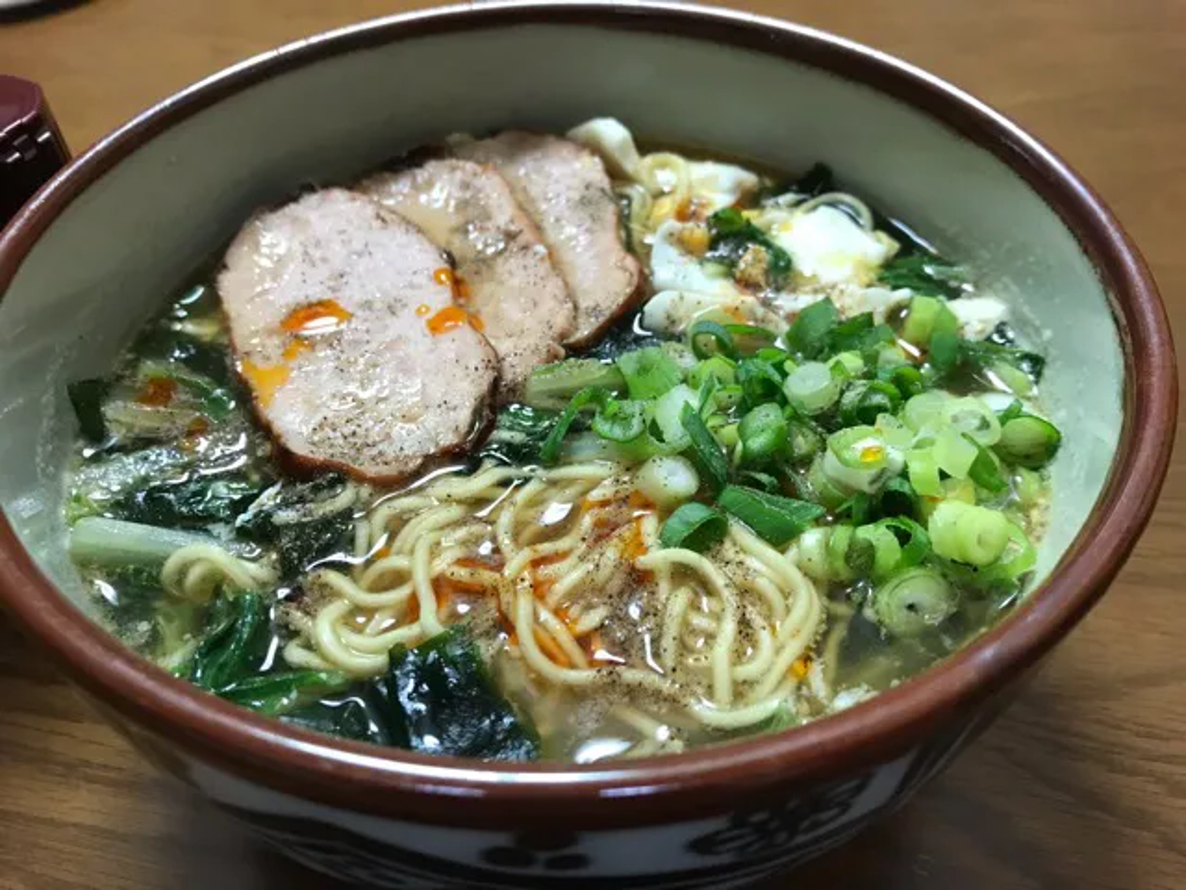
(1) The chopped green onion at 769,512 — depth, in cm?
Solution: Around 27.0 cm.
(2) what depth is the chashu pork slice at 353,338 at
Give it in cm.
Solution: 30.1 cm from the camera.
(3) The point at 71,425 — depth, in cm?
Solution: Approximately 28.6 cm.
